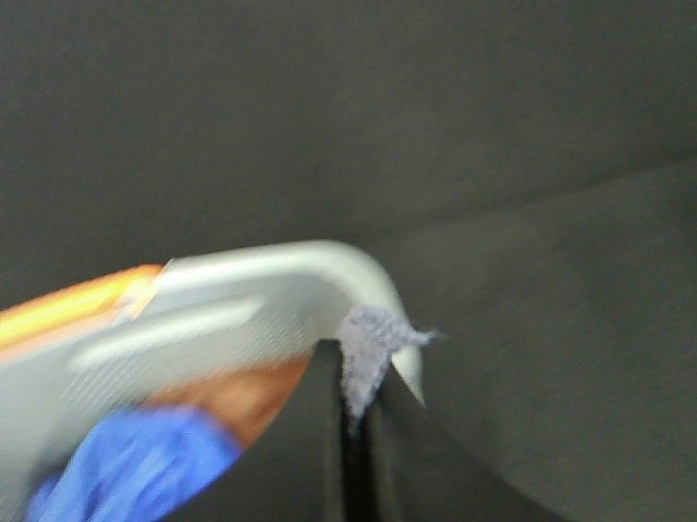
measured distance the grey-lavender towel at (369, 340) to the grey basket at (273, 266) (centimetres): 18.6
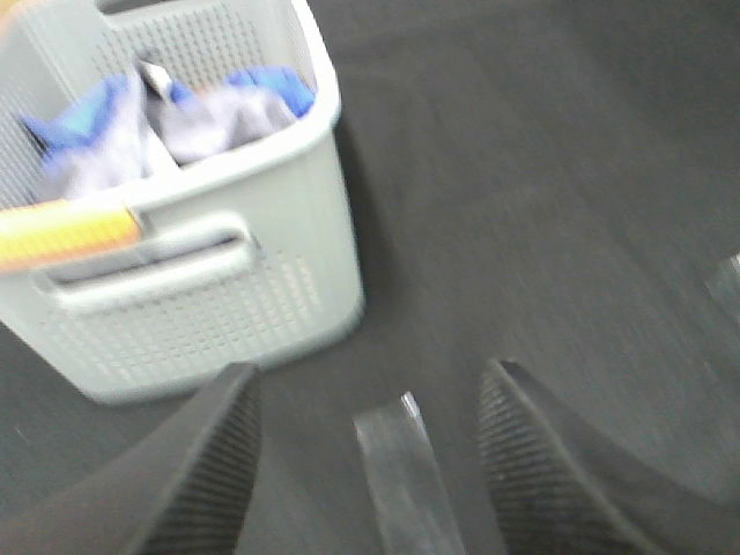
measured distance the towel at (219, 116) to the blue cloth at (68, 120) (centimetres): 14.6
